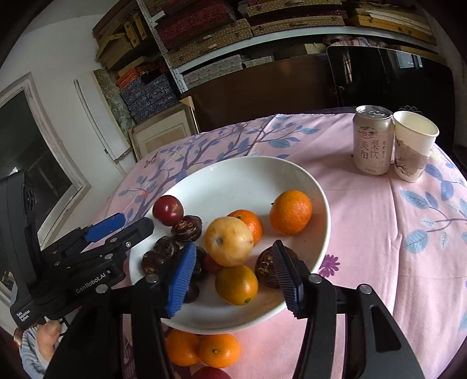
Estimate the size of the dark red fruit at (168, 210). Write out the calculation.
Physical size ≈ 4.2 cm
Edges: (156, 200), (181, 220)
Size in the image = √((181 - 156)² + (220 - 200)²) = 32 px
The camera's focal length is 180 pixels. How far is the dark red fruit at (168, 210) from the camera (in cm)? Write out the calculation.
Distance = focal length × physical size / size in the image = 180 × 4.2 / 32 = 23.6 cm
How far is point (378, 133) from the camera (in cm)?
16.2
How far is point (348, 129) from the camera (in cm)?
30.4
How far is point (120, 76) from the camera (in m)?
1.03
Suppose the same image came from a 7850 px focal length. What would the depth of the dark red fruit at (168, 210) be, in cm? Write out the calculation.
Distance = focal length × physical size / size in the image = 7850 × 4.2 / 32 = 1030.3 cm
